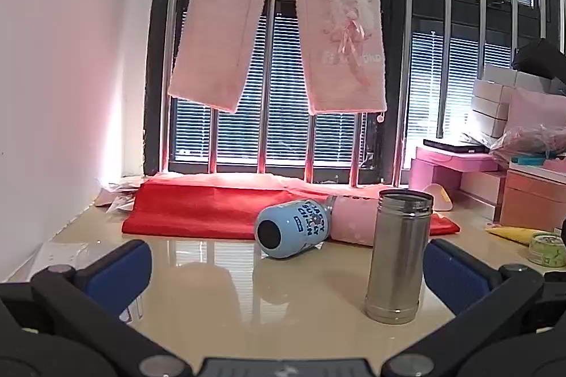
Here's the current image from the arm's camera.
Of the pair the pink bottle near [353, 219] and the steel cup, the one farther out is the pink bottle.
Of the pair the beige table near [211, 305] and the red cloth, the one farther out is the red cloth.
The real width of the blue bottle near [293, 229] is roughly 8.4 centimetres.
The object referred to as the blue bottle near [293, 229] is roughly 12.8 centimetres long.
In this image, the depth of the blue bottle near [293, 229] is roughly 63.1 centimetres.
